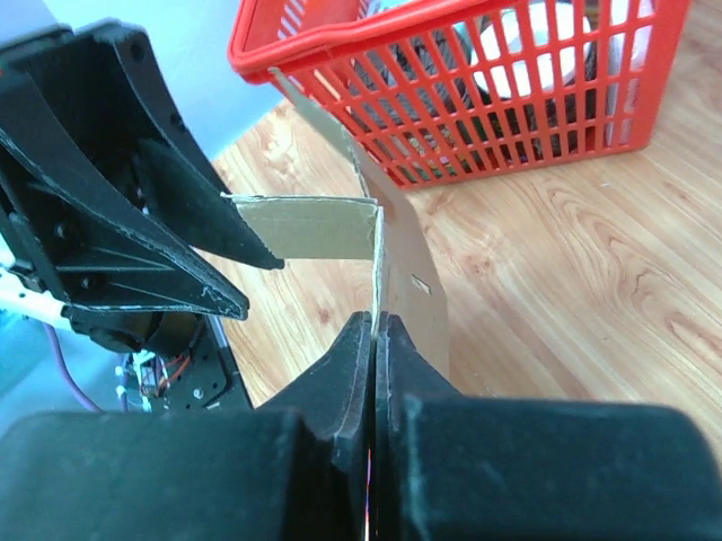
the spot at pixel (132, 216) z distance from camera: 0.19 metres
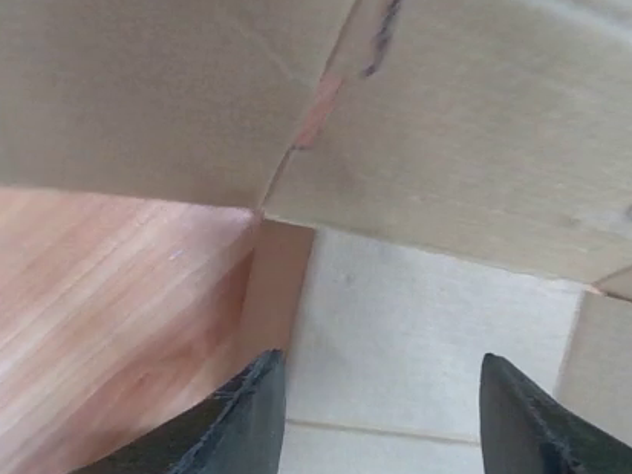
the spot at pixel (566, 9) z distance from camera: 0.11 metres
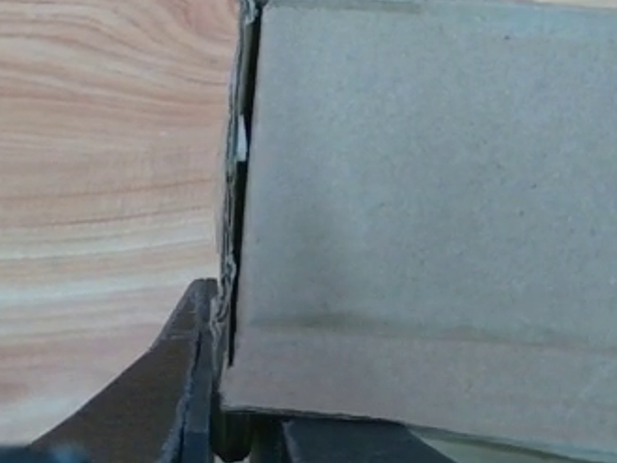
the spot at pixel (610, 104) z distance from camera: 0.10 metres
